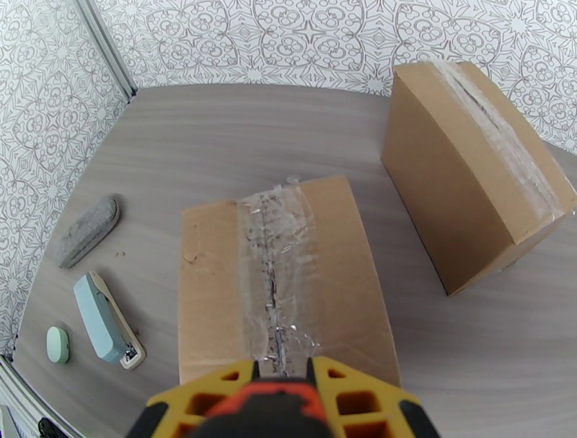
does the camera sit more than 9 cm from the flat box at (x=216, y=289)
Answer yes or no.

yes

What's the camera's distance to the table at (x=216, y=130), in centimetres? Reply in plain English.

The distance between the lens and the table at (x=216, y=130) is 50.3 cm.

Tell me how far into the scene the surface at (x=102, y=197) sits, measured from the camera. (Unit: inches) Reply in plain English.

The z-distance from the camera to the surface at (x=102, y=197) is 18.6 in.

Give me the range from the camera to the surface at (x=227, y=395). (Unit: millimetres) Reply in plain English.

From the lens, the surface at (x=227, y=395) is about 66 mm away.

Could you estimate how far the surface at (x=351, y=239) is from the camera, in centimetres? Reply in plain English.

In this image, the depth of the surface at (x=351, y=239) is roughly 19.4 cm.

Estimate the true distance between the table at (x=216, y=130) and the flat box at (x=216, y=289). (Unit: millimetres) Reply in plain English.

The table at (x=216, y=130) and the flat box at (x=216, y=289) sit about 374 mm from each other.

